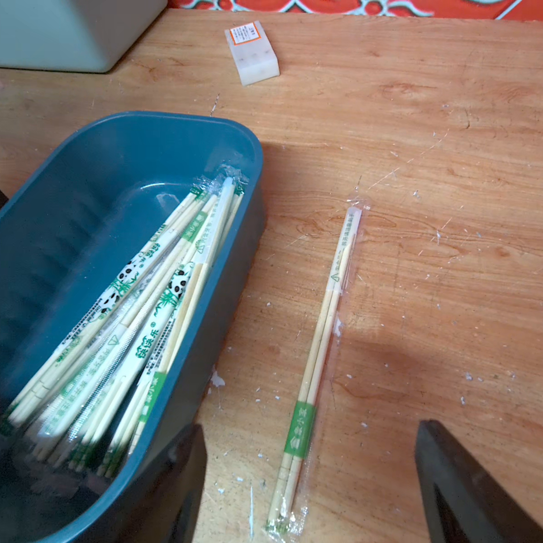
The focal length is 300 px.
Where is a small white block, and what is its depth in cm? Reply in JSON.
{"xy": [251, 50], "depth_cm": 37.3}
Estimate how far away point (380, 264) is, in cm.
23.5
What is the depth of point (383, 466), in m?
0.17
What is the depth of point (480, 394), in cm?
18.8
